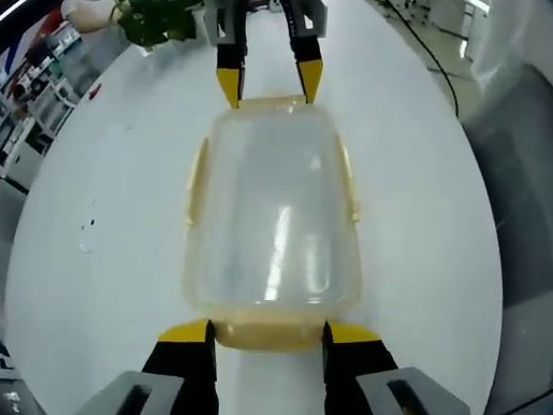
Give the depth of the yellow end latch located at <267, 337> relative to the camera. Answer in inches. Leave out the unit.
4.1
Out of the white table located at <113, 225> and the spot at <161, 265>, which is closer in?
spot at <161, 265>
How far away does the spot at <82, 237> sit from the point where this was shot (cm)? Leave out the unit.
28.5
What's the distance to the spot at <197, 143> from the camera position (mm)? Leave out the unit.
311
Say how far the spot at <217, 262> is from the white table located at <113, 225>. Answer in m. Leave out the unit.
0.209
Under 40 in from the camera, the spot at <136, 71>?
Yes
